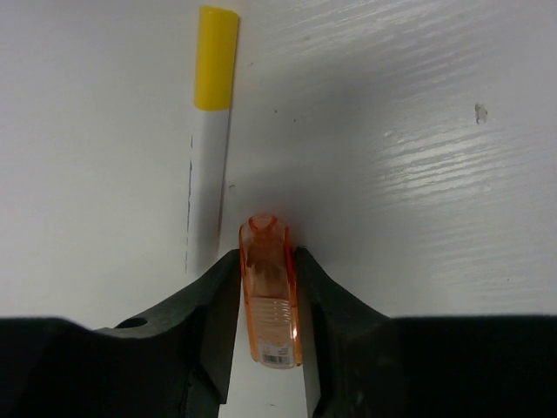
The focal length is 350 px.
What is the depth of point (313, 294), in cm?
9.4
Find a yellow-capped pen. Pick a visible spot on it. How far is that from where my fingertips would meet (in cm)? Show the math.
Where the fingertips would meet: at (268, 256), depth ≈ 14.9 cm
Yellow-capped pen: at (218, 35), depth ≈ 10.8 cm
Ahead = object depth - fingertip depth = 10.8 - 14.9 = -4.1 cm
Right of the fingertips ≈ -1.5 cm
Down from the fingertips ≈ -7.5 cm
Straight-line distance = √(ahead² + right² + down²) = √((-4.1)² + (-1.5)² + (-7.5)²) = 8.7 cm
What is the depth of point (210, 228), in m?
0.153
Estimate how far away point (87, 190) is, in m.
0.156
